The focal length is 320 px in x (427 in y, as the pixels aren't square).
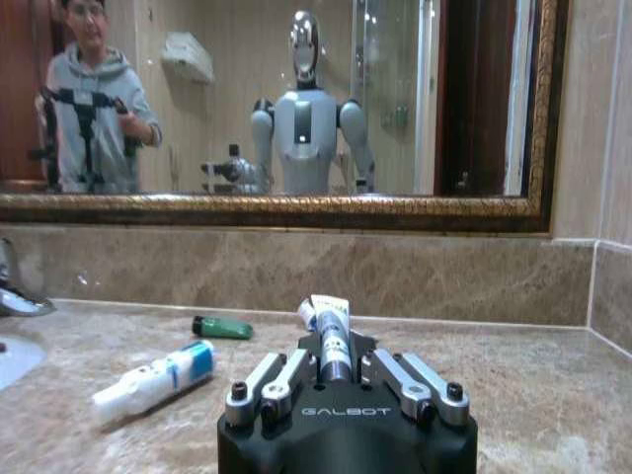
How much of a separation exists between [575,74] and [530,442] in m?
0.501

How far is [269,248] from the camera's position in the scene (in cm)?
63.8

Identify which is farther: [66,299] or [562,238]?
[66,299]

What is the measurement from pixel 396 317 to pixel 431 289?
0.076m

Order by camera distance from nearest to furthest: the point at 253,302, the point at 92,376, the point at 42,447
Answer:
the point at 42,447 < the point at 92,376 < the point at 253,302

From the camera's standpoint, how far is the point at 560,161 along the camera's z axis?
22.42 inches

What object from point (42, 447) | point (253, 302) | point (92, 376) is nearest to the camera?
point (42, 447)

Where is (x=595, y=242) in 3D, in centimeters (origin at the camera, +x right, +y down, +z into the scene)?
(49.3, -0.1, 56.5)

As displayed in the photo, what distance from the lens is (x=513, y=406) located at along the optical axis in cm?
38.5

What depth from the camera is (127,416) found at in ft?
1.205

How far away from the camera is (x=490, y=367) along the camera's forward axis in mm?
460

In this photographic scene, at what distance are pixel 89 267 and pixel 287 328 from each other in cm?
46.2

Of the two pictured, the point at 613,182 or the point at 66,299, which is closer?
the point at 613,182

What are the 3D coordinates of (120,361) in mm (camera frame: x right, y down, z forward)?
(-293, 132, 474)

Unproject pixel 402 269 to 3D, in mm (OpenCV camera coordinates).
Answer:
(159, 37, 610)

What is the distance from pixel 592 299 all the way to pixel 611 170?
172mm

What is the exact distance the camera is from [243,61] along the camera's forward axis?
54.8 cm

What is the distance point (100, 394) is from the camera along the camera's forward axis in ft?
1.157

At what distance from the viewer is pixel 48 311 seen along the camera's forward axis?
64.1 centimetres

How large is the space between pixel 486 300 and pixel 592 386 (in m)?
0.192

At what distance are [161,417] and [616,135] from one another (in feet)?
2.519

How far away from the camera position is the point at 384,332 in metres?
0.567
